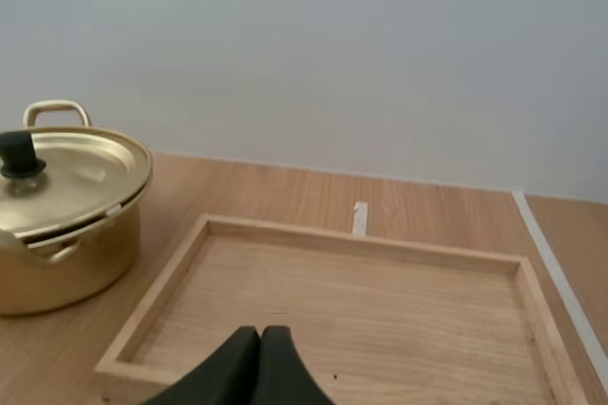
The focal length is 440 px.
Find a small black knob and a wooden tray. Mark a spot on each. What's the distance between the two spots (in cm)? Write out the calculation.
Small black knob: at (15, 146), depth: about 28.6 cm
Wooden tray: at (432, 342), depth: about 28.2 cm
Gap in the image plane: about 29.9 cm
Depth gap = 28.6 - 28.2 = 0.4 cm
Straight-line distance = sqrt(gap in the image plane^2 + depth gap^2) = sqrt(29.9^2 + 0.4^2) = 29.9 cm
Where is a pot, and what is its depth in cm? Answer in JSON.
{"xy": [42, 199], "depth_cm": 28.0}
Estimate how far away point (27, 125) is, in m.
0.373
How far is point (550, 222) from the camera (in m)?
0.426
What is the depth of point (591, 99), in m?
0.409
